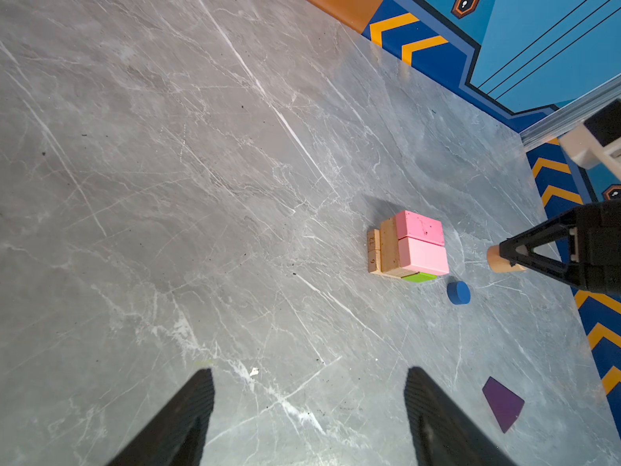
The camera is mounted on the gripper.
offset from gripper axis to the purple peaked block: 253 mm right, then 248 mm down
the blue cylinder near (458,291) depth from viewpoint: 368 mm
camera-to-tan cylinder near (500,265) distance: 296 mm
the purple peaked block distance along gripper axis: 148 mm
